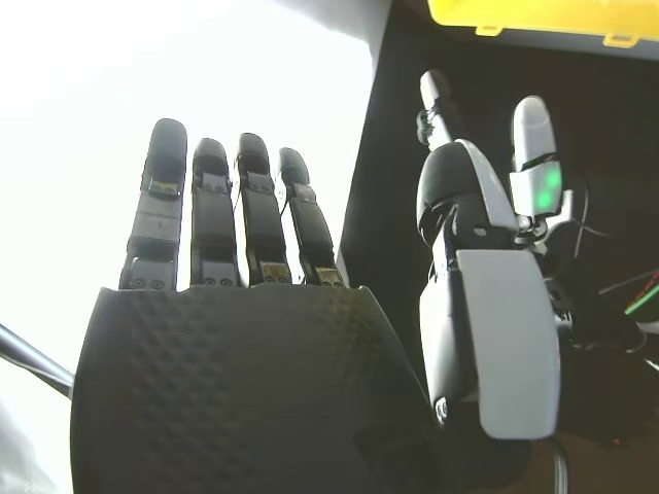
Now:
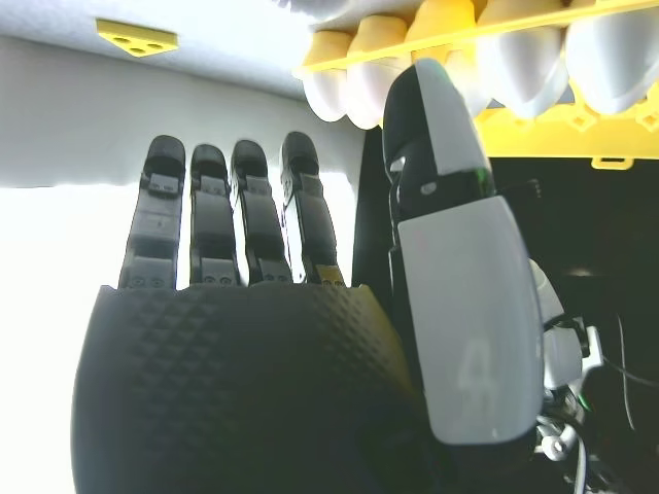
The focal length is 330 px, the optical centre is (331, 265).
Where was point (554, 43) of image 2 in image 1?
out of view
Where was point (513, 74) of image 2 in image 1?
out of view
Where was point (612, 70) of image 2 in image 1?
out of view
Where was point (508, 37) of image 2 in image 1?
out of view
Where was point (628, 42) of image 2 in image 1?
out of view
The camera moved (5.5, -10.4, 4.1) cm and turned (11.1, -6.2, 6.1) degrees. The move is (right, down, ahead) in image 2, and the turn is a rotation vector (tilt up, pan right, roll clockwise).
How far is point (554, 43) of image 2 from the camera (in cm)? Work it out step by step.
In image 1: out of view, so can't triangulate
Depth by eye ≈ 15.0 cm
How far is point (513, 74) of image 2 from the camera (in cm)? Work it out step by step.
In image 1: out of view, so can't triangulate
Depth by eye ≈ 16.1 cm
